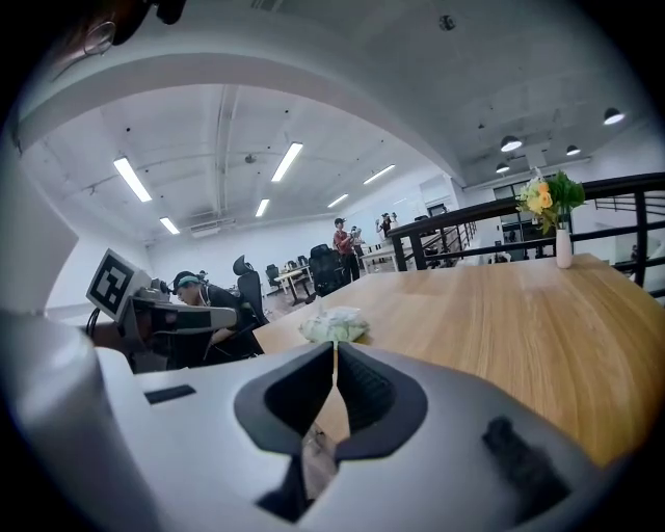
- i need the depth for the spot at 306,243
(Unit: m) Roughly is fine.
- Roughly 6.11 m
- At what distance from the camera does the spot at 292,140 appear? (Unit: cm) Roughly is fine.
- Roughly 289 cm
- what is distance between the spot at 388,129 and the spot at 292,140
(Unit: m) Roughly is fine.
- Roughly 2.48 m
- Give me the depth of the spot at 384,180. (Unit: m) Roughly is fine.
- Roughly 5.01 m
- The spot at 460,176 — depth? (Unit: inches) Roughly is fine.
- Roughly 143 in
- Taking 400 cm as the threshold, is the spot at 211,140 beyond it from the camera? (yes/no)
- No
